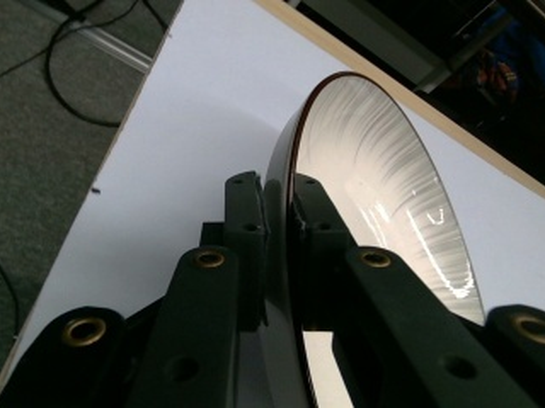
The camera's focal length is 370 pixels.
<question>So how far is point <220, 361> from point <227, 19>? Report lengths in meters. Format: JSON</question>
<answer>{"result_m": 0.273}</answer>
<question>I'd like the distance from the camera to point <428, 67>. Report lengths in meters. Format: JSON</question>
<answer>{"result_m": 1.695}</answer>
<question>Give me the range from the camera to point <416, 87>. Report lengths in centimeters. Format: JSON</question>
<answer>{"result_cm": 177.5}</answer>
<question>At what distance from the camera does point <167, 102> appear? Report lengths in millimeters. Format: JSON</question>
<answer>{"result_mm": 187}</answer>
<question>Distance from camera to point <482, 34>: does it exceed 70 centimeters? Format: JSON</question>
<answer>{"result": true}</answer>
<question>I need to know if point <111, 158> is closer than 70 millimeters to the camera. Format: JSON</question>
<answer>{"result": false}</answer>
